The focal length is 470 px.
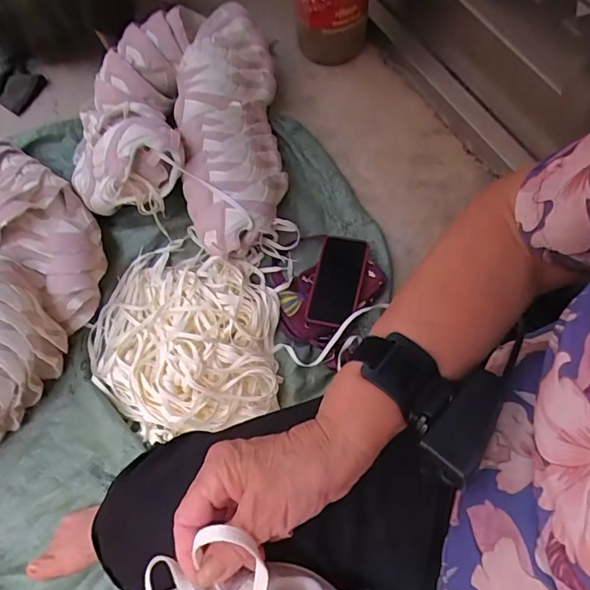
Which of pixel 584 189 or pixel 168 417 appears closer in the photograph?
pixel 584 189

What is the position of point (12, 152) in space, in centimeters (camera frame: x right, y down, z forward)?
(-49.3, -24.8, 83.0)

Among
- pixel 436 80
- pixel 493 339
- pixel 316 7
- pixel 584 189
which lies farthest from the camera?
pixel 436 80

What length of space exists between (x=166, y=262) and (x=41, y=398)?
0.31 m

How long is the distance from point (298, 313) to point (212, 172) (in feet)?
0.90

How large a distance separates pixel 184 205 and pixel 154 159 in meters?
0.11

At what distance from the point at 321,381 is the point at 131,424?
310 millimetres

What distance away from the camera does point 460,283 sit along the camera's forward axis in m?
0.29

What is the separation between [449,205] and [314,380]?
464 mm

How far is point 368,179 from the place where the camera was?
96.2 centimetres

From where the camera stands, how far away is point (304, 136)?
0.98 meters

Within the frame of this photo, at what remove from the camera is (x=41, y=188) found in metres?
0.78

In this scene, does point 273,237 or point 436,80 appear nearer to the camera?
point 273,237

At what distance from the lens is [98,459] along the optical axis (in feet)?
2.40

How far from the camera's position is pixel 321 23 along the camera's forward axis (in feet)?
3.24

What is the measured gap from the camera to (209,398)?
730 millimetres

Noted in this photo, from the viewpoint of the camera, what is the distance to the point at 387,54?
112.8 centimetres

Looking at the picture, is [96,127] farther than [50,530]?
Yes

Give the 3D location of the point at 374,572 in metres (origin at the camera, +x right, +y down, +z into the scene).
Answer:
(0.057, 0.199, 0.333)

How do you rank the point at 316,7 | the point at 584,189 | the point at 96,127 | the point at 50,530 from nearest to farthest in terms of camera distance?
the point at 584,189 < the point at 50,530 < the point at 96,127 < the point at 316,7

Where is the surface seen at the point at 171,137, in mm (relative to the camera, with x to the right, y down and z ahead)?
(-200, -255, 766)

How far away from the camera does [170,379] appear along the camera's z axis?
72.9 cm

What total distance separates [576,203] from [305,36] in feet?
3.19
